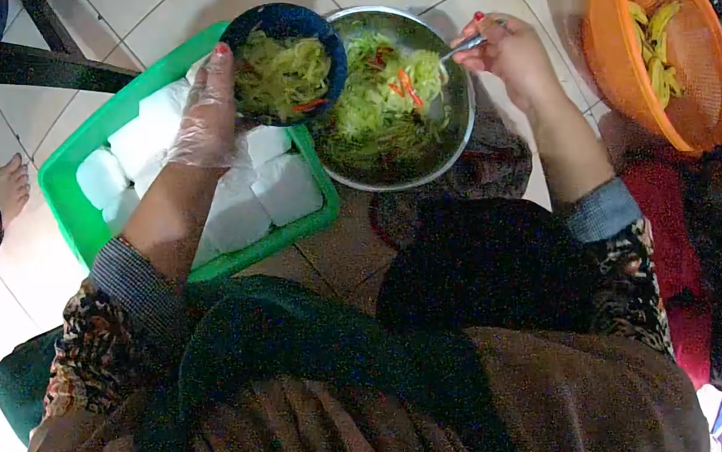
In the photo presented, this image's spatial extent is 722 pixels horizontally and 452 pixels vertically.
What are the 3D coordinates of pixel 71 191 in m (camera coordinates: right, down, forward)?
(-0.457, -0.071, 0.457)

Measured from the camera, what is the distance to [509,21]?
32.9 centimetres

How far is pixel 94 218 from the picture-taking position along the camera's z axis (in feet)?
1.583

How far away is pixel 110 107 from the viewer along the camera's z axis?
40.0cm

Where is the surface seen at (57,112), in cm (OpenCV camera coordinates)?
(-54.9, -23.6, 49.1)

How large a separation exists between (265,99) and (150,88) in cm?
21.0

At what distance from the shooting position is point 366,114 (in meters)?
0.507

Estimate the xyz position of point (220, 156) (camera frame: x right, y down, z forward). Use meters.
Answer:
(-0.123, -0.064, 0.308)

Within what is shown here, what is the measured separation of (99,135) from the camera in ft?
1.448

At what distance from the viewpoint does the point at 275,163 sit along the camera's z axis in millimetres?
471

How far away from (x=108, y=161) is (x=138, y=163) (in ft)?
0.187

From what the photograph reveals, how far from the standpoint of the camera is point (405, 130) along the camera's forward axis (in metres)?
0.536

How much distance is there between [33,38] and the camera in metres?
0.278

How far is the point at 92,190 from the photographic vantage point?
48.4 centimetres

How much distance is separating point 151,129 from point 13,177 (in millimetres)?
370

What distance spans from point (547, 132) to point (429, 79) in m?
0.136
